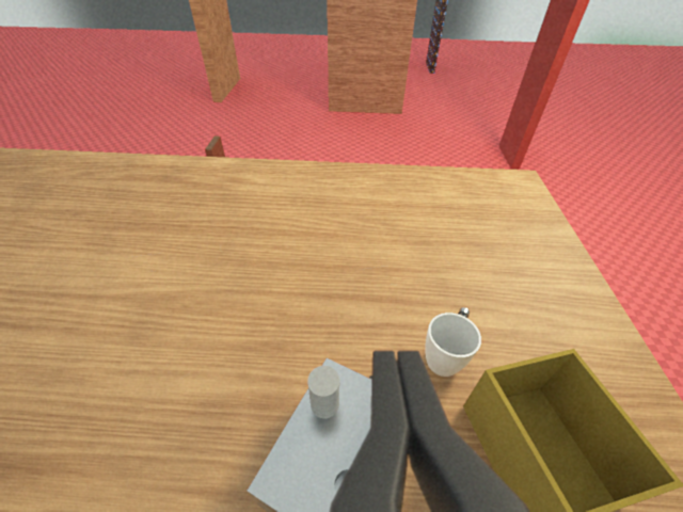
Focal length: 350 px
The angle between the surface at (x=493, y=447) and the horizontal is 90 deg.
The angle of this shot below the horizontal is 45 deg.
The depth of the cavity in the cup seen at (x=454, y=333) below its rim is 5.1cm.
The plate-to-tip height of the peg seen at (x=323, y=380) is 4.2cm.
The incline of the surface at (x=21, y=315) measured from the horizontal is 0 deg.
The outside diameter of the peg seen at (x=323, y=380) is 2.4cm.
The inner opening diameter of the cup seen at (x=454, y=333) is 4.6cm.
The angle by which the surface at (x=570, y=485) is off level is 0 deg.
